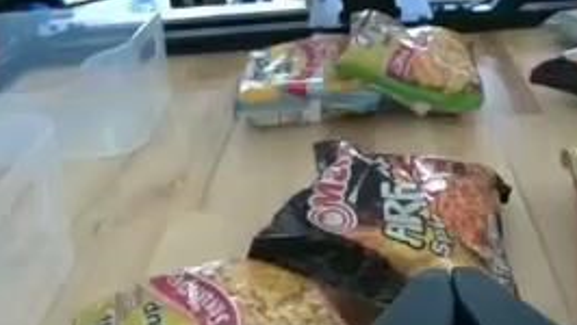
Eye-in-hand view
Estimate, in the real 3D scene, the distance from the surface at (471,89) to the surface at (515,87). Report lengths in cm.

~8.6 cm.

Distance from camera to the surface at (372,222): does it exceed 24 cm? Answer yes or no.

Yes.

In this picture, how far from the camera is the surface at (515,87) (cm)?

~58.1 cm.

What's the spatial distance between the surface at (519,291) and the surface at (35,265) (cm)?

~25.0 cm.

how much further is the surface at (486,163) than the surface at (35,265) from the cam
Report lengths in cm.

~8.2 cm.

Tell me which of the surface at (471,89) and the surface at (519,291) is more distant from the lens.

The surface at (471,89).

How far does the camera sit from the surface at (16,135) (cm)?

~47.1 cm.

